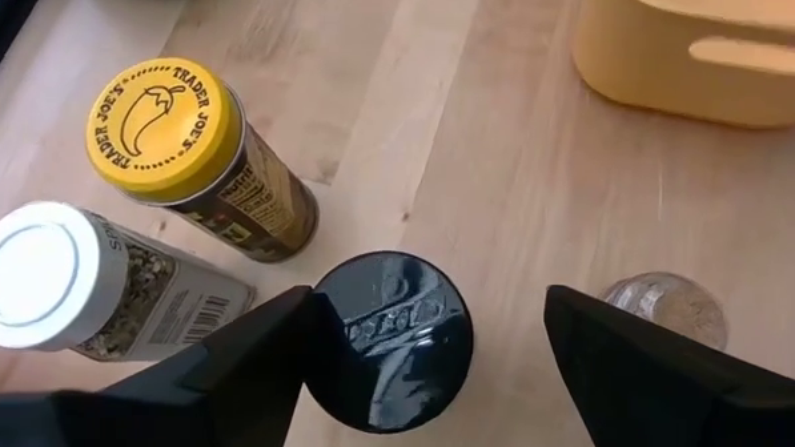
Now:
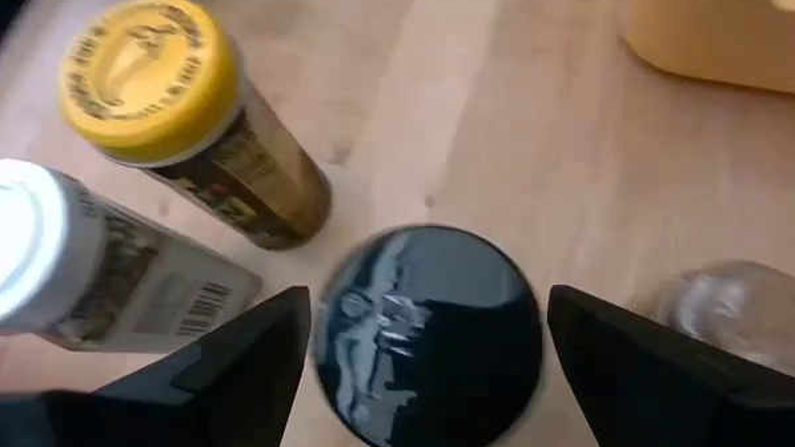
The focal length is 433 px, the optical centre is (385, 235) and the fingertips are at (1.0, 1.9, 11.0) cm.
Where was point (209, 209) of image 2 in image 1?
[213, 233]
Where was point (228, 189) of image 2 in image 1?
[229, 217]
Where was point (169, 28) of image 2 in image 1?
[178, 87]
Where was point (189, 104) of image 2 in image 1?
[199, 154]
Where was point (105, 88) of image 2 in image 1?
[125, 139]
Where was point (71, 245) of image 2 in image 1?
[104, 276]
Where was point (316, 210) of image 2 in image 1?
[304, 227]
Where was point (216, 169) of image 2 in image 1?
[220, 202]
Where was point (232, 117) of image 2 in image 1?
[234, 160]
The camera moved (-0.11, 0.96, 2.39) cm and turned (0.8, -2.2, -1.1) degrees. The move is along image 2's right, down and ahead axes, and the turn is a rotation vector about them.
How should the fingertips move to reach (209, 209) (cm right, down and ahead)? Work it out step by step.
Same point in image 1: (213, 233)
Lens distortion: small
Corrected for the turn = (213, 233) rotated by (-0.8, 2.2, 1.1) degrees = (232, 236)
Parallax in y = 236 - 209 = 27 px
Pixels from centre = 236 - 235 = 1 px
Depth = (focal length × move down - pixels from centre × move ahead) / parallax = (433 × 0.96 - 1 × 2.39) / 27 = (415.68 - 2.39) / 27 = 413.29 / 27 = 15.3 cm
Right of the camera = (x - centre x) × depth / focal length = (209 - 385) × 15.3 / 433 = -6.2 cm
Down from the camera = (y - centre y) × depth / focal length = (209 - 235) × 15.3 / 433 = -0.9 cm
Offset = (right, down, depth) - fingertips = (-6.2, -0.9, 15.3) - (1.0, 1.9, 11.0) = (-7.2, -2.8, 4.3) cm
Is that point where the fingertips would close? no
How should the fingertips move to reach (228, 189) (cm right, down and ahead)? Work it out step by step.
Same point in image 1: (229, 217)
Lens distortion: small
Corrected for the turn = (229, 217) rotated by (-0.8, 2.2, 1.1) degrees = (248, 220)
Parallax in y = 220 - 189 = 31 px
Pixels from centre = 220 - 235 = -15 px
Depth = (focal length × move down - pixels from centre × move ahead) / parallax = (433 × 0.96 - (-15) × 2.39) / 31 = (415.68 - (-35.85)) / 31 = 451.53 / 31 = 14.6 cm
Right of the camera = (x - centre x) × depth / focal length = (228 - 385) × 14.6 / 433 = -5.3 cm
Down from the camera = (y - centre y) × depth / focal length = (189 - 235) × 14.6 / 433 = -1.6 cm
Offset = (right, down, depth) - fingertips = (-5.3, -1.6, 14.6) - (1.0, 1.9, 11.0) = (-6.3, -3.5, 3.6) cm
Is that point where the fingertips would close? no
